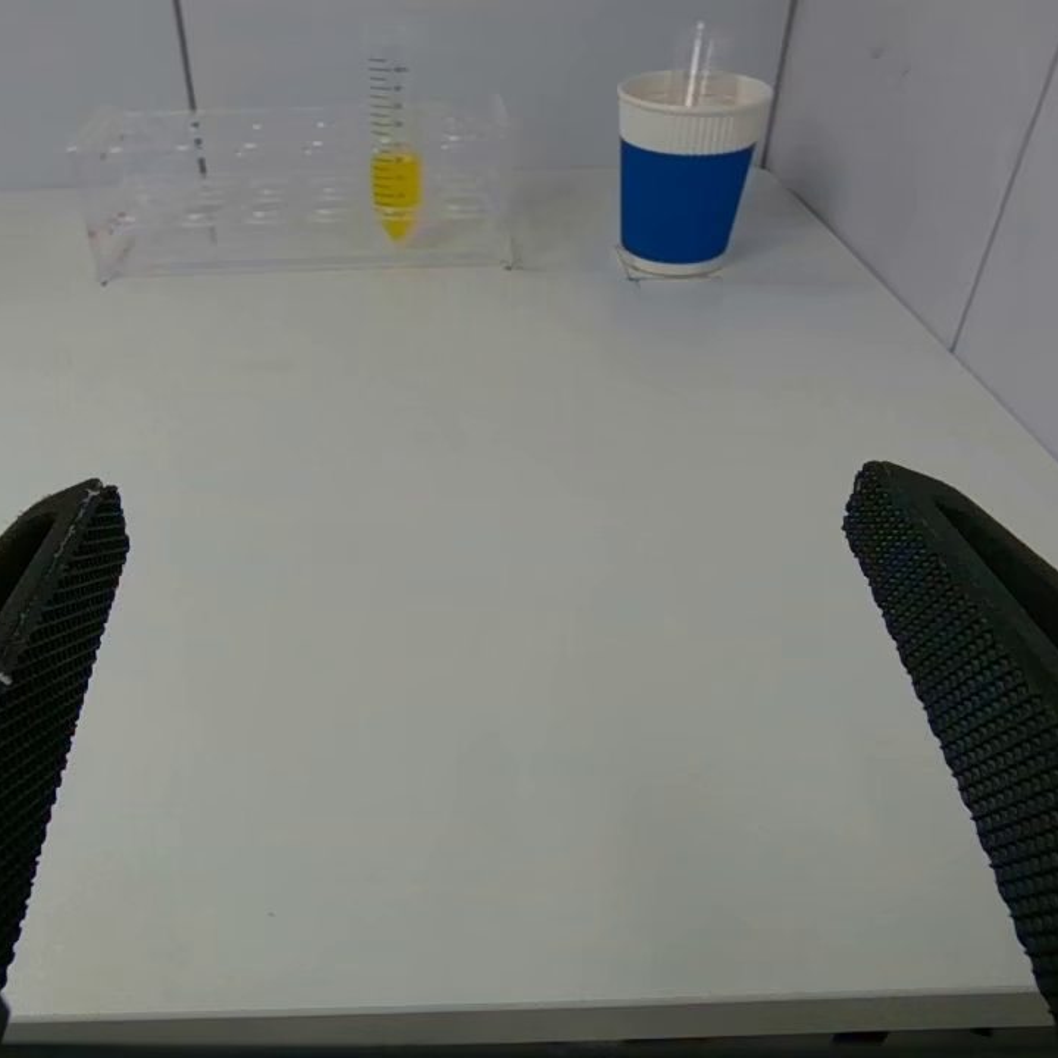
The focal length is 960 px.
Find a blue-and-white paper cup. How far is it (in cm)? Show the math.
Pixel: (689, 144)
Opposite edges: (695, 102), (695, 274)
Size in pixels = 274 - 102 = 172 px
Real size ≈ 8.8 cm
Depth = focal length × real size / size in pixels = 960 × 8.8 / 172 = 49.1 cm
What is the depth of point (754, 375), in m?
0.430
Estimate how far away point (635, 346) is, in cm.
45.7
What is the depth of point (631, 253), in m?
0.522
